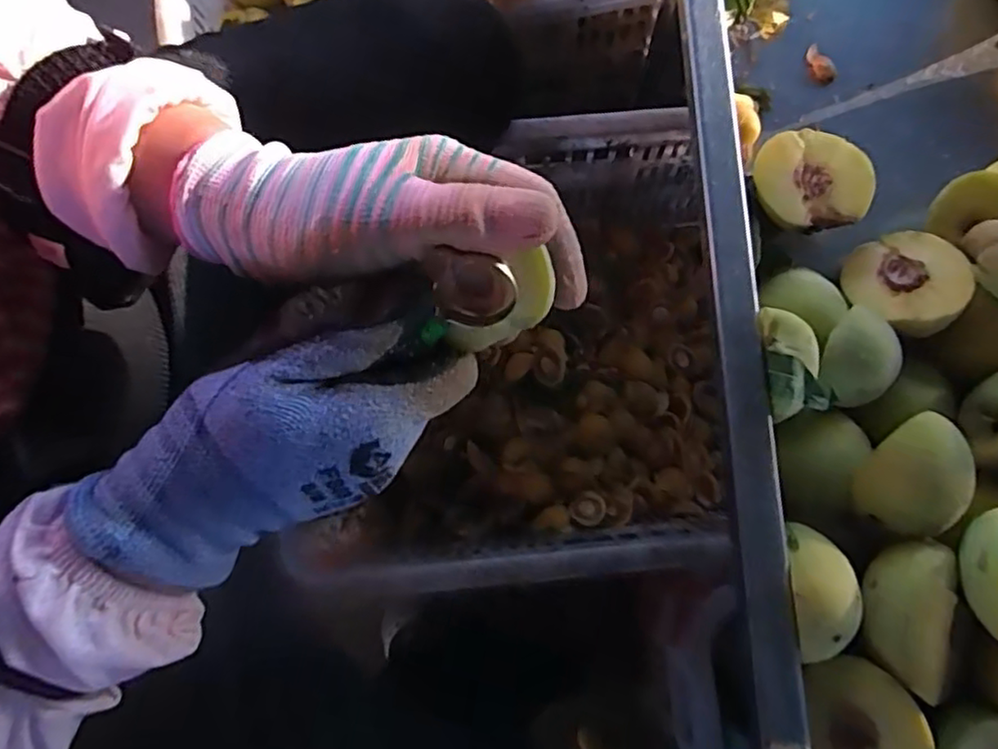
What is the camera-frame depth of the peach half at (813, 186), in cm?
38.5
